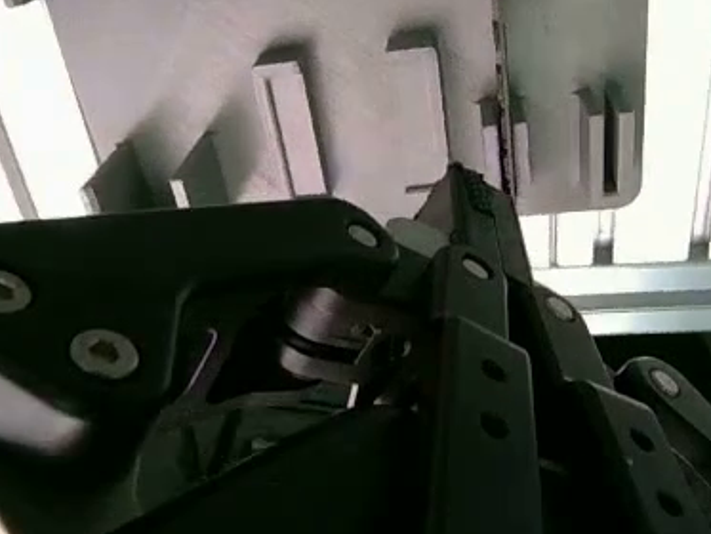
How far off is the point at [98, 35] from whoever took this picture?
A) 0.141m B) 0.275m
B
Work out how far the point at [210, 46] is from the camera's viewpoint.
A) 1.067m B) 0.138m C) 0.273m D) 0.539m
C
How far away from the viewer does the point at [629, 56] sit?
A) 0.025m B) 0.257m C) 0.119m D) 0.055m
B
